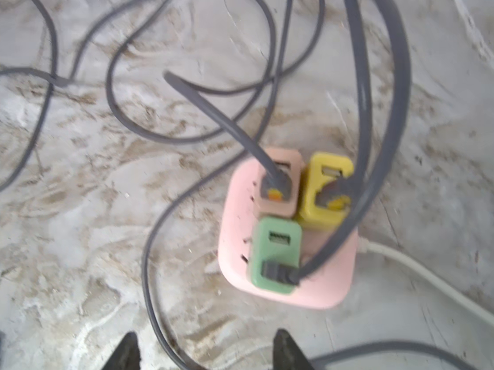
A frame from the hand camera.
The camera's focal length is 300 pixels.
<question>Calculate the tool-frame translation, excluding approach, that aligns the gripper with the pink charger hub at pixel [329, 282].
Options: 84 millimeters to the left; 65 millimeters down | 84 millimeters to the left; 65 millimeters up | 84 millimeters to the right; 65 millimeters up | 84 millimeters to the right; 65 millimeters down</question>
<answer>84 millimeters to the right; 65 millimeters down</answer>
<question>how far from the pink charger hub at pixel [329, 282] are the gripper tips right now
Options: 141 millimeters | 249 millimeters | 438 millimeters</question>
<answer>141 millimeters</answer>
